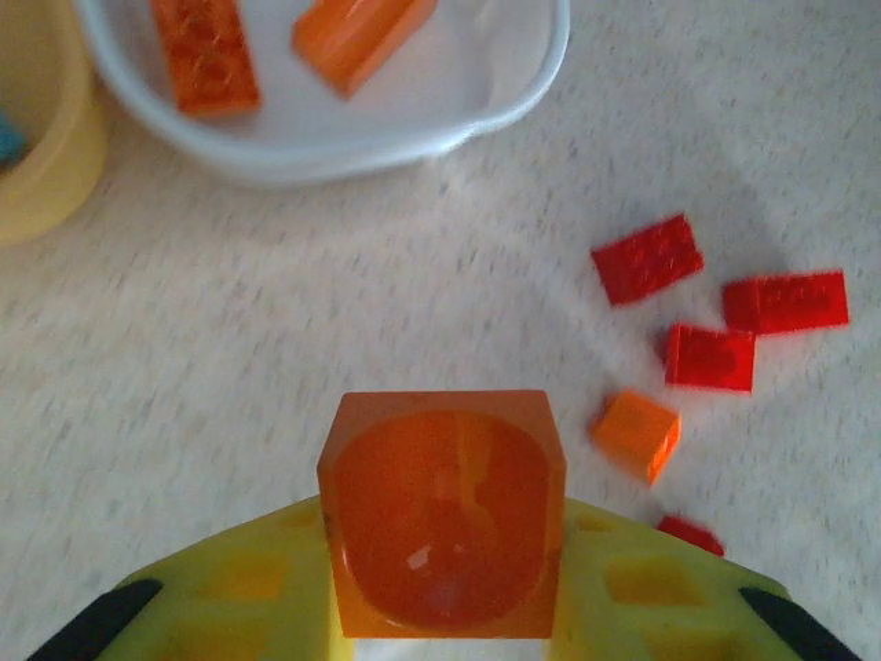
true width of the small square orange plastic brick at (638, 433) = 3.5 centimeters
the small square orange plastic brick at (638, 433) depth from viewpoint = 24.9 centimeters
